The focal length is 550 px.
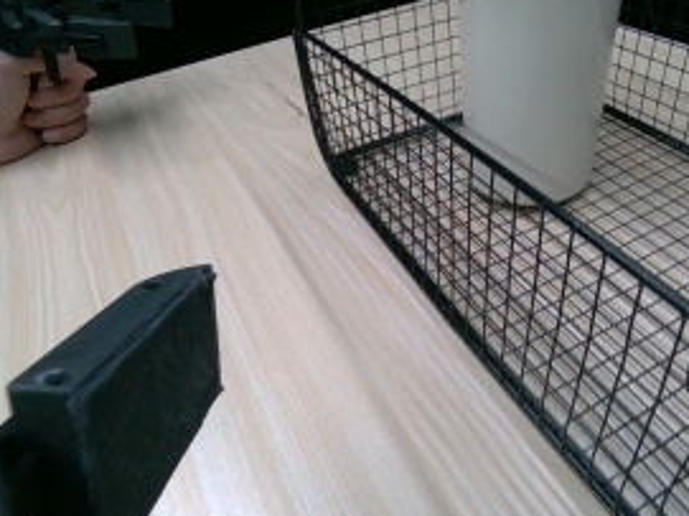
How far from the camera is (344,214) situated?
1.139ft

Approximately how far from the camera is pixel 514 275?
0.28 metres

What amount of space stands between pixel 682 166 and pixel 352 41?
0.36 metres

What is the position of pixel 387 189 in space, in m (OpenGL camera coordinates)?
(0.029, 0.045, -0.358)

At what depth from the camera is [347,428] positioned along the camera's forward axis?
0.23 meters

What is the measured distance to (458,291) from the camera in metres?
0.27

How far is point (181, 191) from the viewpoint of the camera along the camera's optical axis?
400mm

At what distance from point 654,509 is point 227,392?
17.9cm

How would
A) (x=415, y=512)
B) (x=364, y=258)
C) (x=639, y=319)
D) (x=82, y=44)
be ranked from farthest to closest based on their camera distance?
(x=82, y=44) > (x=364, y=258) > (x=639, y=319) > (x=415, y=512)

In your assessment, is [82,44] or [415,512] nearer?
[415,512]

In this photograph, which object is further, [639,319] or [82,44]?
[82,44]

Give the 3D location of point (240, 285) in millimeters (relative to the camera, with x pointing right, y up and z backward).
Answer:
(-57, -15, -312)

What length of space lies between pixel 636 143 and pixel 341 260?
216mm

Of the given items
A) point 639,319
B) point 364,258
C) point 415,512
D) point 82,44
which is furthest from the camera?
point 82,44

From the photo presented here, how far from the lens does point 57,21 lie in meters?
0.40

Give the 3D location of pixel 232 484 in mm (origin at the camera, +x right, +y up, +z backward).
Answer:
(-43, -89, -223)

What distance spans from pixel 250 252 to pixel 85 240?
0.387 feet

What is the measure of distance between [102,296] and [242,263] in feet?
0.26

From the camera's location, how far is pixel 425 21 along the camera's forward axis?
595mm

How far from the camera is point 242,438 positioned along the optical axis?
238 mm

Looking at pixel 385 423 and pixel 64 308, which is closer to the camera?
pixel 385 423

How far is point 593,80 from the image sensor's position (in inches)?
10.46
